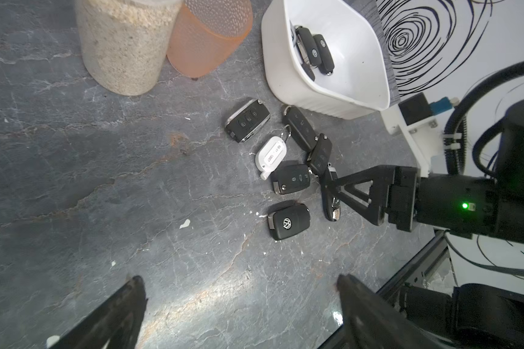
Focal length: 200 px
in the frame, does the orange cup at <208, 41> sit left or right of the chrome-edged car key at <317, 160>? Answer: left
Regarding the picture, is the black car key at <289, 221> down or up from the orange cup at <208, 41>? Answer: down
If we want the gripper closer to the black car key at <289, 221>, do we nudge it right or left? Answer: right
is the black car key at <289, 221> down or up from the chrome-edged car key at <317, 160> in the frame Answer: down
Seen from the camera, does the orange cup at <208, 41> have to move closer or farther to get over to the black car key at <289, 221>? Answer: farther
